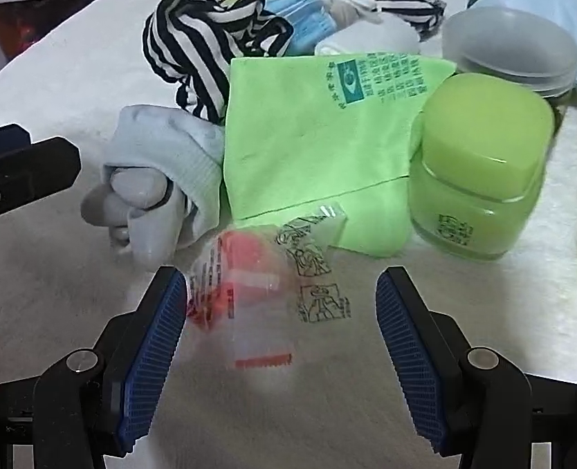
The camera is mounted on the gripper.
Let me know the depth of the spot at pixel (385, 105). 17.2 cm
Find the distance between the spot at pixel (487, 188) and the camera. 13.3 cm
Distance from the spot at pixel (487, 188) to the spot at pixel (385, 105)? 6.1 cm
Give me the direct distance from the spot at pixel (421, 357) to the spot at pixel (149, 407). 5.8 cm
Identify the one closer to the camera: the spot at pixel (218, 387) or the spot at pixel (421, 357). the spot at pixel (421, 357)
Along the viewing direction, how far away is the spot at pixel (59, 350)? 16.6 cm
